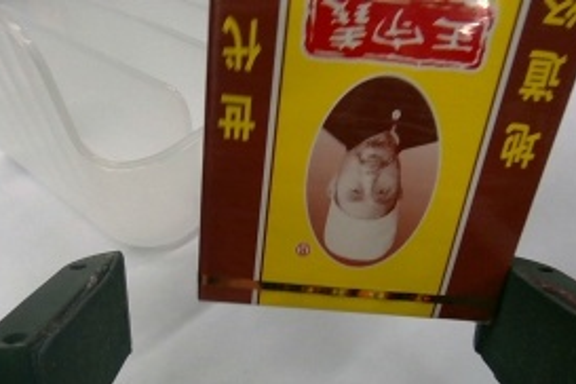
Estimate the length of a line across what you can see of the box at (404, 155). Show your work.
True size: about 5.5 cm
Edge pixels: (206, 148), (545, 160)
Size in pixels = sqrt((545 - 206)^2 + (160 - 148)^2) = 339 px
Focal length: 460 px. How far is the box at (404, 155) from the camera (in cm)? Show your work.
Distance from the camera = focal length * true size / size in pixels = 460 * 5.5 / 339 = 7.5 cm
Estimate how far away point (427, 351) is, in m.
0.158
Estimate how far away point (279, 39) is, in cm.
6.7
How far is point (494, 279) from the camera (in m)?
0.083
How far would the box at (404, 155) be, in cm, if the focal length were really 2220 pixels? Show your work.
Distance from the camera = focal length * true size / size in pixels = 2220 * 5.5 / 339 = 36.0 cm
